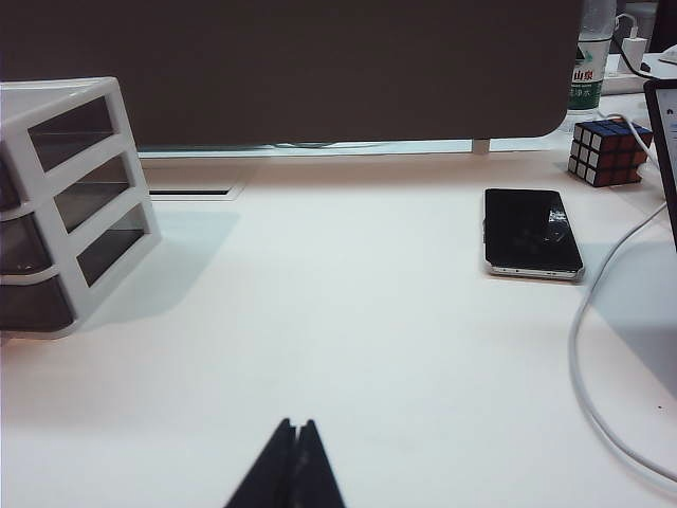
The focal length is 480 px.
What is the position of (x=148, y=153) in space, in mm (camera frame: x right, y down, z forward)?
(-291, -146, 717)

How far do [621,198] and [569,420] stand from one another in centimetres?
33.5

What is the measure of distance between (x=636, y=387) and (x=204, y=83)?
0.578 meters

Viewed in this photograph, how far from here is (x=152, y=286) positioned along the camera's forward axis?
1.375 feet

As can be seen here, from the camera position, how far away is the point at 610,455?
10.10 inches

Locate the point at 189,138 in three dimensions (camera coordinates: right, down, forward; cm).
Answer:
(-21.6, -16.0, 67.5)

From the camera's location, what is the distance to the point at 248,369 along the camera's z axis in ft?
1.066

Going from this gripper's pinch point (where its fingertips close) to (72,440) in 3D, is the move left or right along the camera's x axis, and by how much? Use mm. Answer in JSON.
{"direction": "left", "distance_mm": 149}

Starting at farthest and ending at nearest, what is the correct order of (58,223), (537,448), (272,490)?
(58,223) > (537,448) > (272,490)

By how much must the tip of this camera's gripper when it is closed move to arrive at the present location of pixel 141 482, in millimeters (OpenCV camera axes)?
(-99, 84, 160)

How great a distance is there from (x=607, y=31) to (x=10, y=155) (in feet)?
2.395

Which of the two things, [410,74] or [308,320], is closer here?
[308,320]

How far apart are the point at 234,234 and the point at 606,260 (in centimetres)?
34.9

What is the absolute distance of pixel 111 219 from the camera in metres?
0.408

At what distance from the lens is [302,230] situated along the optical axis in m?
0.498

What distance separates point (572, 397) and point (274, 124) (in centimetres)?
49.5

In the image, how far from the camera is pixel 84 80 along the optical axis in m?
0.410

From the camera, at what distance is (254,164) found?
2.204 ft

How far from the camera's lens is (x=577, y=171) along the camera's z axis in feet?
1.879

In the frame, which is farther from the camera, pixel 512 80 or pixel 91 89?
pixel 512 80

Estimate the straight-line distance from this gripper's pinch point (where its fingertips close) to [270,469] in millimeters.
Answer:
14

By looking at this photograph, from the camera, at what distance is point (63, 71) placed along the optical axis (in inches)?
25.62

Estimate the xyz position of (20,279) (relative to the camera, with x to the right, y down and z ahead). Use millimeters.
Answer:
(-224, 19, 334)

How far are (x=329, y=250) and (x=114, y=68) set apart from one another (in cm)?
41.7

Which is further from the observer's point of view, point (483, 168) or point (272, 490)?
point (483, 168)

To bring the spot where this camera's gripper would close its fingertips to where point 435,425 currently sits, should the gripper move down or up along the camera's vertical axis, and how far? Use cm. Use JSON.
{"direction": "down", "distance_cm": 6.3}

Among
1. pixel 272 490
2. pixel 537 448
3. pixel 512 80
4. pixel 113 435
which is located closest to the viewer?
pixel 272 490
